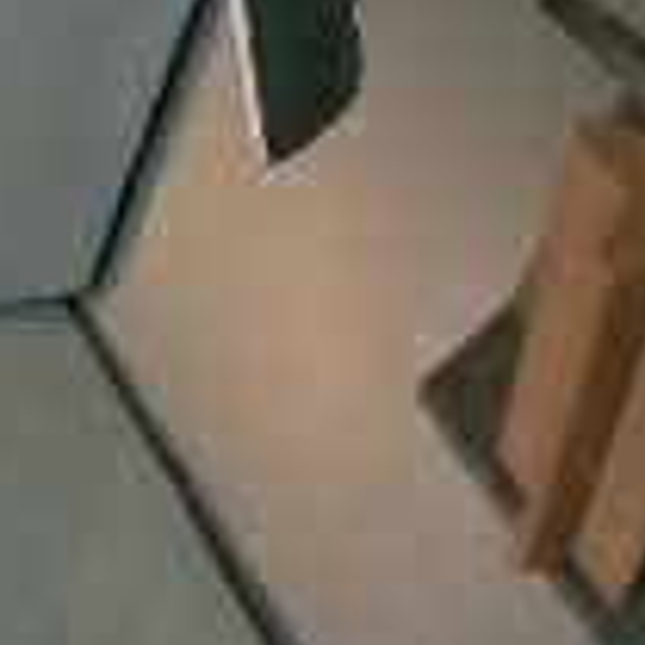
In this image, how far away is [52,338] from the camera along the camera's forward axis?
1.536ft

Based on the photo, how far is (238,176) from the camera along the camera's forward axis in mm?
410

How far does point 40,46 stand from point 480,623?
0.826 ft

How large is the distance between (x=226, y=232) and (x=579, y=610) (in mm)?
202

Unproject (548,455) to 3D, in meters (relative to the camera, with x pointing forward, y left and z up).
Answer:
(0.240, -0.057, -0.025)

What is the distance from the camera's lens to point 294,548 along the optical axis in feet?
1.288

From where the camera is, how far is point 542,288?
24.8 centimetres

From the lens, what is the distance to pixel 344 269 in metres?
0.376

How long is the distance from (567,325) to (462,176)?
0.354ft

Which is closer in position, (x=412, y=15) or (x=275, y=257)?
(x=412, y=15)

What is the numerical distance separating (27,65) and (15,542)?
0.149 meters

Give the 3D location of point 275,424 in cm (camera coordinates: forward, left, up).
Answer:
(39.8, 1.8, -3.2)

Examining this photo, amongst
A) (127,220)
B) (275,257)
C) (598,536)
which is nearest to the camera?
(598,536)

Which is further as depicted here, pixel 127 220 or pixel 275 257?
pixel 127 220

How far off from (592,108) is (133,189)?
0.718 ft

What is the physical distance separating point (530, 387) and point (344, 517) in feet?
0.417

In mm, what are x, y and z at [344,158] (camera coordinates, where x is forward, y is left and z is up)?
(376, -9, 46)

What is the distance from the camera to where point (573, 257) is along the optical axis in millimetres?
231

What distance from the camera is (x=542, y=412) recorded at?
0.266 metres

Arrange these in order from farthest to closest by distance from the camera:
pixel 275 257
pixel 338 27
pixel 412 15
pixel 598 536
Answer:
pixel 275 257
pixel 412 15
pixel 598 536
pixel 338 27

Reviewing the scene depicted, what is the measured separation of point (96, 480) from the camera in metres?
0.432

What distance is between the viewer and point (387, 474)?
0.363 m
